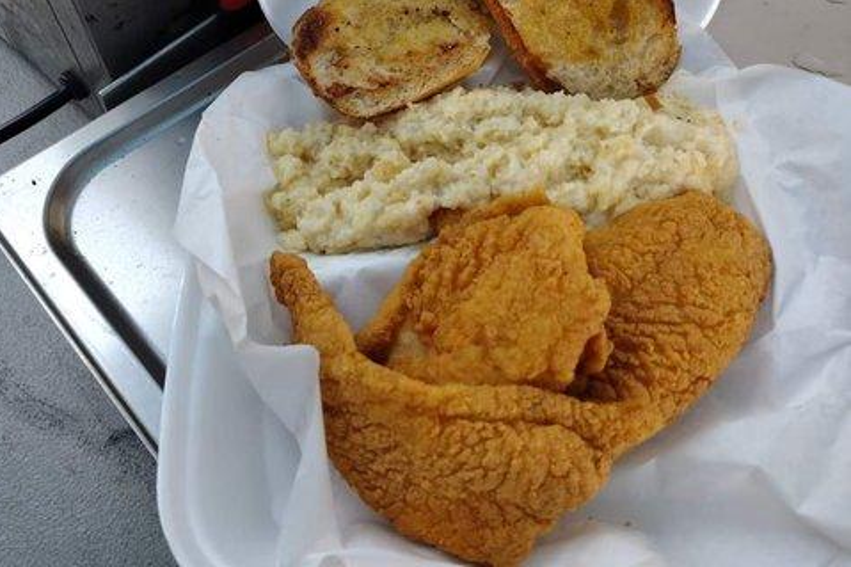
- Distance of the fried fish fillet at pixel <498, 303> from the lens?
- The fried fish fillet at pixel <498, 303> sits about 44.8 centimetres away.
